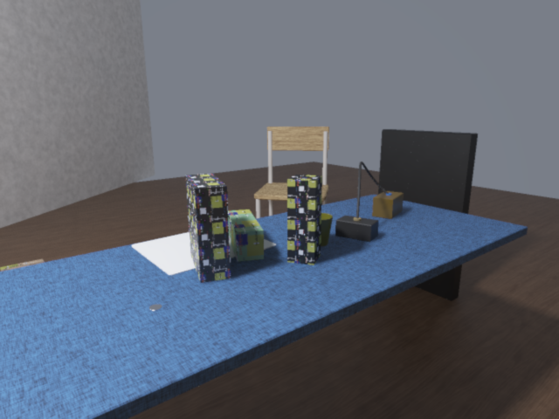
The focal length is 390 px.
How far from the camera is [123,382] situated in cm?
54.3

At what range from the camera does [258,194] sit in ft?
7.861

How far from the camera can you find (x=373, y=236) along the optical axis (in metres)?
1.115

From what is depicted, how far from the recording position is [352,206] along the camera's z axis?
150.1cm

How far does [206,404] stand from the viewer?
1324 mm

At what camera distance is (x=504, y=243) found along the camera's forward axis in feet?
3.773

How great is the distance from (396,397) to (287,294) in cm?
82.8

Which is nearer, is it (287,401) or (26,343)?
(26,343)

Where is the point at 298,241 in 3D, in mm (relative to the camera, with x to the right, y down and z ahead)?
(45, 77, 939)

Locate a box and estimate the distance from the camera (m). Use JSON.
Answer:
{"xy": [304, 218], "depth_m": 0.920}

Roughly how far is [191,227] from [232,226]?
124 millimetres

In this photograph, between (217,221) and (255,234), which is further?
(255,234)

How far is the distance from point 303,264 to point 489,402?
91.8 cm

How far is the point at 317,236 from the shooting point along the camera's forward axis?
3.128 ft

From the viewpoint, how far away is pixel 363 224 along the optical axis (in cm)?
109.9

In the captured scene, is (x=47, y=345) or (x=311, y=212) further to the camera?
(x=311, y=212)

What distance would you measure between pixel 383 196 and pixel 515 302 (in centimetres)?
119.5

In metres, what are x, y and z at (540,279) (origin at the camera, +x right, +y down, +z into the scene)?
(1.512, 0.408, 2.263)
